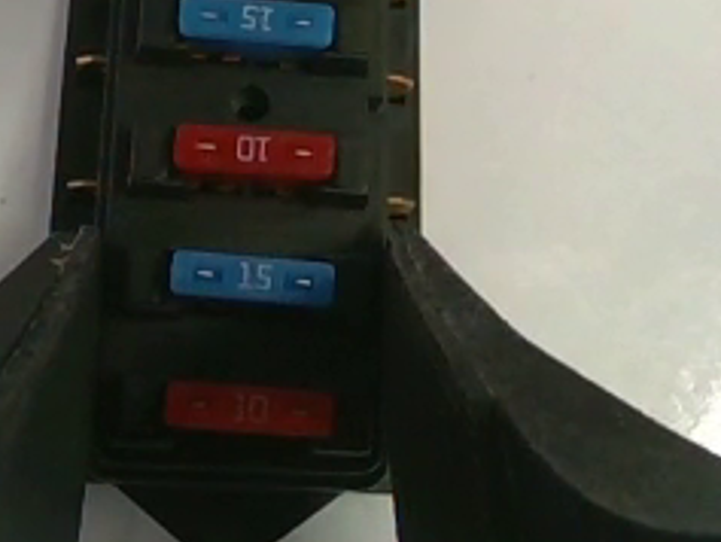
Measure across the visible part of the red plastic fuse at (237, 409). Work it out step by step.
Real size ~ 1.9 cm
Edge pixels: (165, 404), (332, 416)
Size in pixels = sqrt((332 - 165)**2 + (416 - 404)**2) = 167 px
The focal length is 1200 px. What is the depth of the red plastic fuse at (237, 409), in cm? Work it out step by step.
Distance = focal length * real size / size in pixels = 1200 * 1.9 / 167 = 13.7 cm
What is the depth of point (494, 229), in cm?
17.8
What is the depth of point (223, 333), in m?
0.138
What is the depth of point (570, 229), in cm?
17.9
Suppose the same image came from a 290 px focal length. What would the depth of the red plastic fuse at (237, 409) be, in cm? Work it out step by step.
Distance = focal length * real size / size in pixels = 290 * 1.9 / 167 = 3.3 cm
